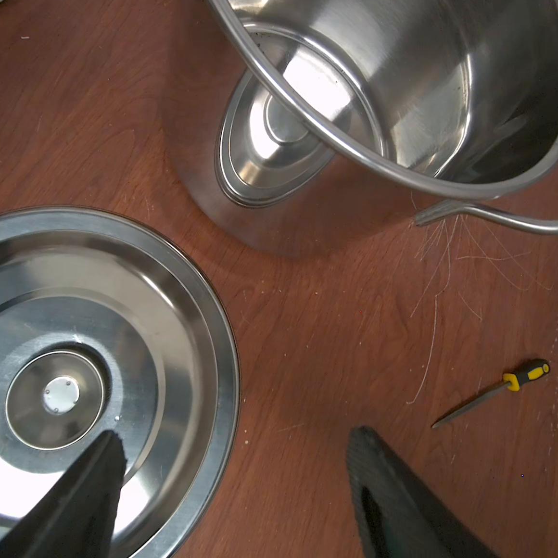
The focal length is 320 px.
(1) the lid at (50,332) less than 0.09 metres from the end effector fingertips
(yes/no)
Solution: no
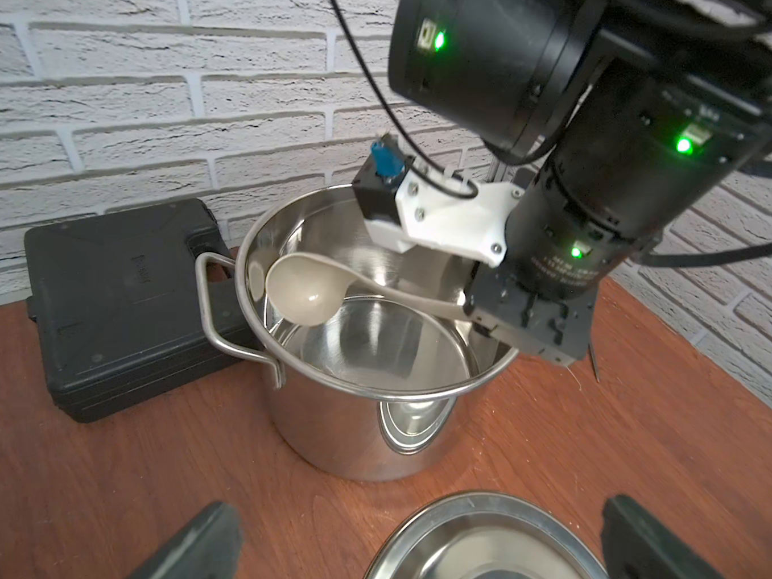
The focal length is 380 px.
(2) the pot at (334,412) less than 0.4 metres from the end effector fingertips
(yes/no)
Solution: yes
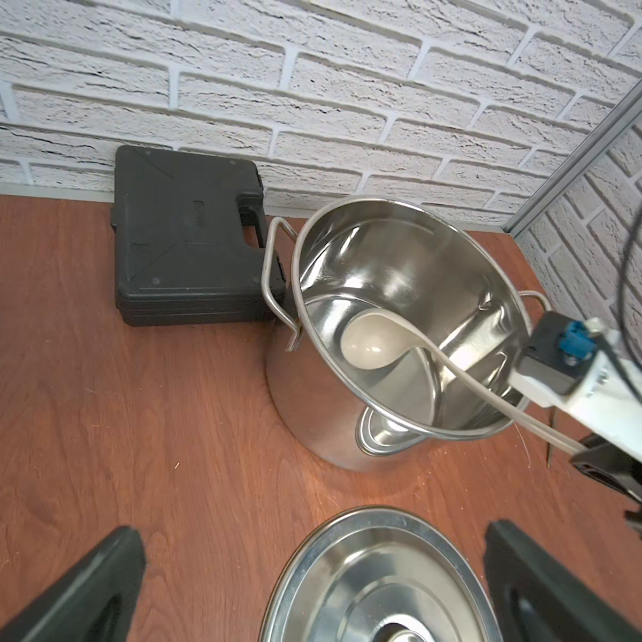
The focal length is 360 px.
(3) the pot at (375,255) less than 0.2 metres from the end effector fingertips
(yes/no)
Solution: no
